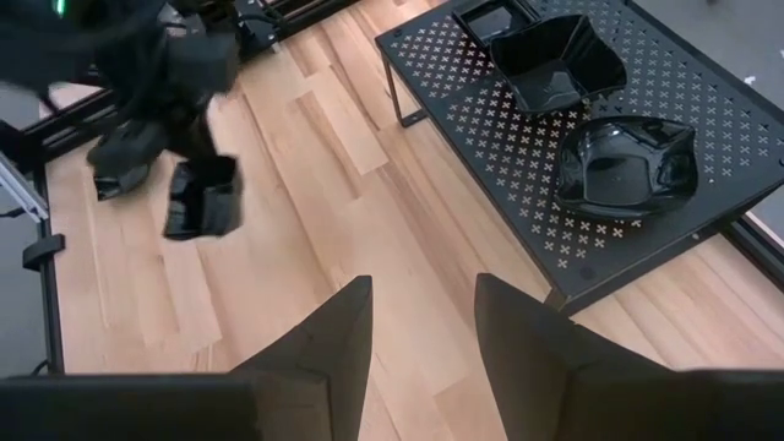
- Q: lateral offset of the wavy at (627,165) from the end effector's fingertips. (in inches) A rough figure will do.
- Roughly 7 in right for the wavy at (627,165).
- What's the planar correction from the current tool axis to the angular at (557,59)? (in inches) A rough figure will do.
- Move 6 in right and 3 in up.
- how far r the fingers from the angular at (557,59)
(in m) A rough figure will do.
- approx 0.33 m
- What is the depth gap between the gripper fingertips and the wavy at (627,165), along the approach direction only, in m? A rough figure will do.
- The wavy at (627,165) is 0.20 m ahead.
